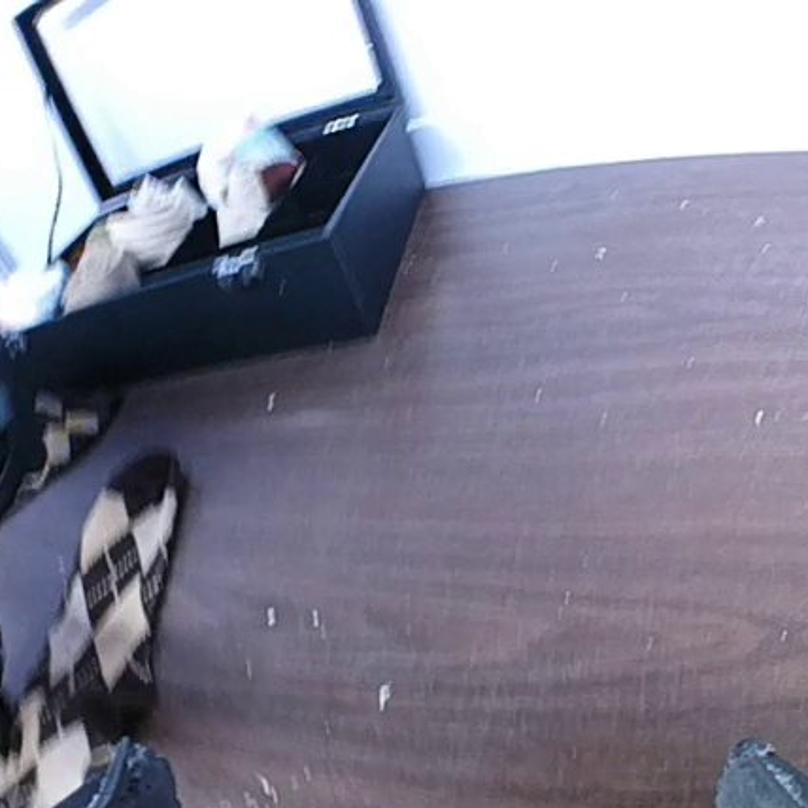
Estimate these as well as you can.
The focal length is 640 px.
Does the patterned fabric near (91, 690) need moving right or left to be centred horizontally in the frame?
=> right
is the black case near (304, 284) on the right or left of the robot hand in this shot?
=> left
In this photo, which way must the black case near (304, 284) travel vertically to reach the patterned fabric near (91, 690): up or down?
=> down
